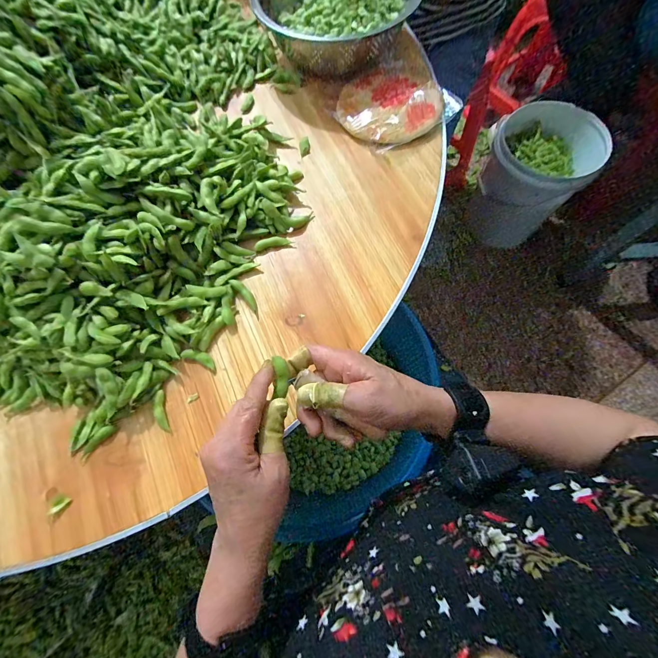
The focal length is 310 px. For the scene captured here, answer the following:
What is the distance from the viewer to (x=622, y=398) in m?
1.047

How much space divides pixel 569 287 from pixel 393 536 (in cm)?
123.6

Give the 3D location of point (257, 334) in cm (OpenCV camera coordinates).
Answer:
(-8.3, 0.6, 36.4)

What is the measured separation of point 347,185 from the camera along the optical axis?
0.424 m

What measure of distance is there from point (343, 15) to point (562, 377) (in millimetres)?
1171

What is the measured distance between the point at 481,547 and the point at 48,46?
66.8 centimetres

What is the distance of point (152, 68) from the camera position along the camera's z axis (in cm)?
44.2

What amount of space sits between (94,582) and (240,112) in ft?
3.343

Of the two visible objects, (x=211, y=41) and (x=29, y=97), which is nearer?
(x=29, y=97)

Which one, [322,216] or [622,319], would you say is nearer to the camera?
[322,216]

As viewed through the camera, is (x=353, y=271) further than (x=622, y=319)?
No

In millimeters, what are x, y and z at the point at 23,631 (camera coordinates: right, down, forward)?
(-617, 611, 636)

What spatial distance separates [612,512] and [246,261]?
393 millimetres

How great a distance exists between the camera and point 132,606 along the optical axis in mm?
732

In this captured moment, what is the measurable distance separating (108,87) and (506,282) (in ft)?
3.894

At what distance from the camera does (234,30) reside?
51.2 cm

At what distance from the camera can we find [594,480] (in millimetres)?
214

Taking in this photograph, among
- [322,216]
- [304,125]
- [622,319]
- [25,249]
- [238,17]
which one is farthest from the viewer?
[622,319]

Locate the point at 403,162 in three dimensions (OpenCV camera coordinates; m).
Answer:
(0.103, -0.231, 0.436)

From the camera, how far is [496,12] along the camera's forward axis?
70.7 cm

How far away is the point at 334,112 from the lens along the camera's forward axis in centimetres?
46.2

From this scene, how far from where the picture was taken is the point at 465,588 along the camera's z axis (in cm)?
20.9

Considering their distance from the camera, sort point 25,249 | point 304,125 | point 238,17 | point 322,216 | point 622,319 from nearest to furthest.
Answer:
point 25,249, point 322,216, point 304,125, point 238,17, point 622,319
